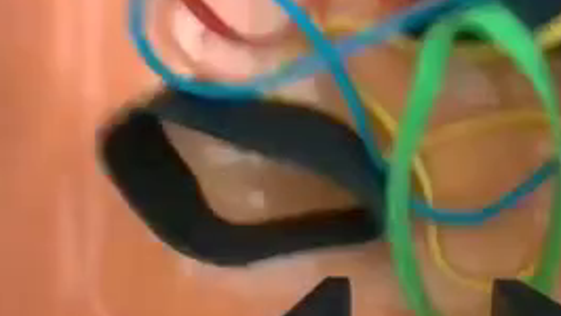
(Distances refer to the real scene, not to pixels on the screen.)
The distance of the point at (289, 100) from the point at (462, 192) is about 41 millimeters.
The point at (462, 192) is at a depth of 142 millimeters.
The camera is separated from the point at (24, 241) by 142 millimeters.
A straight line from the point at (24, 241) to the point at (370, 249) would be 71 millimeters long.
